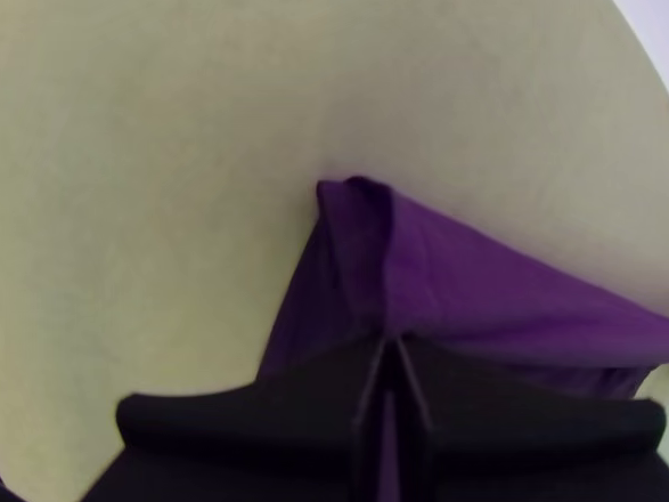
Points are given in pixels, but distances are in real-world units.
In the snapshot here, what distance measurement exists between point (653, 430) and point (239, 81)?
0.182 metres

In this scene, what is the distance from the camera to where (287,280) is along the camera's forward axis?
199 mm

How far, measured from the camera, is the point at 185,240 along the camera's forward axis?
17.5cm

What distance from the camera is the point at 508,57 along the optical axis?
0.675 ft

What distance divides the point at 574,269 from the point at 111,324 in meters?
0.334

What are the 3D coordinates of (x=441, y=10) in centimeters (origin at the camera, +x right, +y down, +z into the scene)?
(5.5, -13.3, 18.2)

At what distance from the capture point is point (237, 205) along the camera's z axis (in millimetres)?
179

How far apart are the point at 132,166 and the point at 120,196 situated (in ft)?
0.049

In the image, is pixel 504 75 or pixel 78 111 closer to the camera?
pixel 78 111

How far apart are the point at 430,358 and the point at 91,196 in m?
0.158

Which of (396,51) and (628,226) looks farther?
(628,226)

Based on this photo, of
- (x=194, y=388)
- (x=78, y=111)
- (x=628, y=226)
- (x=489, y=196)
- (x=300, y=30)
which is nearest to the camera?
(x=78, y=111)

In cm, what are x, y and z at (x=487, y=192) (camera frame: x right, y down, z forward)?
(9.4, -3.6, 22.8)

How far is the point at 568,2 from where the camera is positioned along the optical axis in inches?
8.22

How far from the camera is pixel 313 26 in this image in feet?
0.541

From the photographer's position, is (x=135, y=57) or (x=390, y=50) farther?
(x=390, y=50)

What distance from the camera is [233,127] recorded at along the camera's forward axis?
0.550ft

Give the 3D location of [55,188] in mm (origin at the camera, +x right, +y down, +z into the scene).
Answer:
(-129, -26, 145)

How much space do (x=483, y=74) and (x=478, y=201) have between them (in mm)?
78

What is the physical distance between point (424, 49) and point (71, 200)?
0.192 meters

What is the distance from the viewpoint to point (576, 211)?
10.51 inches

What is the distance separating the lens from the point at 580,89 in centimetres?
23.5

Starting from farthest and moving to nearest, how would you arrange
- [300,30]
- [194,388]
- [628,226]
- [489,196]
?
[628,226] > [489,196] > [194,388] > [300,30]
